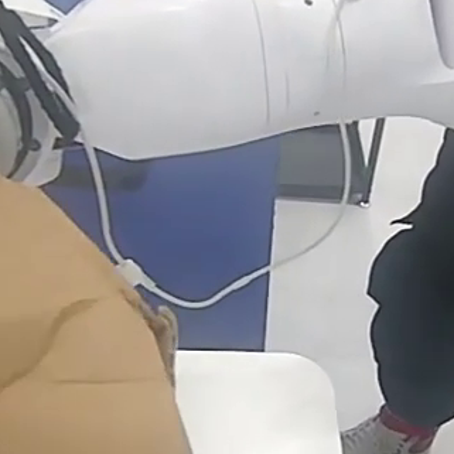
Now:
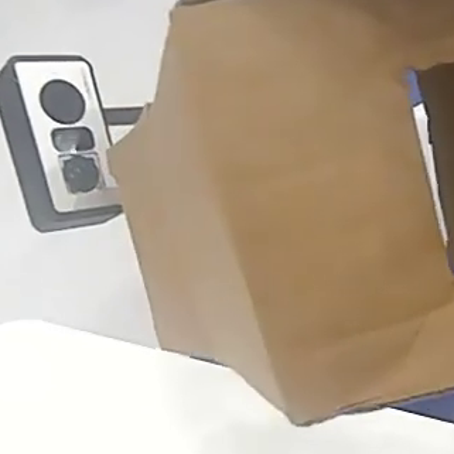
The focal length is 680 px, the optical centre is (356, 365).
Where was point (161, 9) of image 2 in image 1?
out of view
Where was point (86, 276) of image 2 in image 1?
out of view
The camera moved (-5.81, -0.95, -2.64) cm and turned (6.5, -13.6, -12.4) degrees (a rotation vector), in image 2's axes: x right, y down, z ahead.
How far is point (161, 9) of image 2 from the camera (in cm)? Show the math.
Same point in image 1: out of view, so can't triangulate
Depth by eye ≈ 335.2 cm
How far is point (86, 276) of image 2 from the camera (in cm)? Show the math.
Same point in image 1: out of view, so can't triangulate
Depth by eye ≈ 183.3 cm
